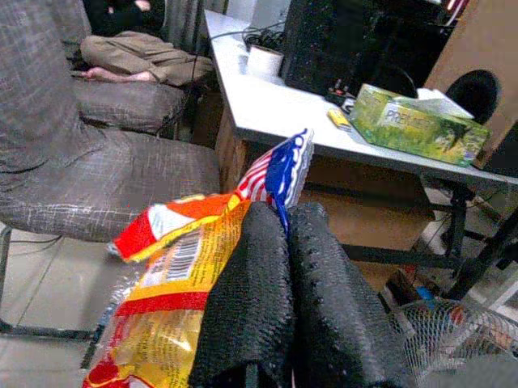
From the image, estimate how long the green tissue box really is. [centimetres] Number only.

21.3

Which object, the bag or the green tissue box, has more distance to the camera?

green tissue box

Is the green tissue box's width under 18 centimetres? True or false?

True.

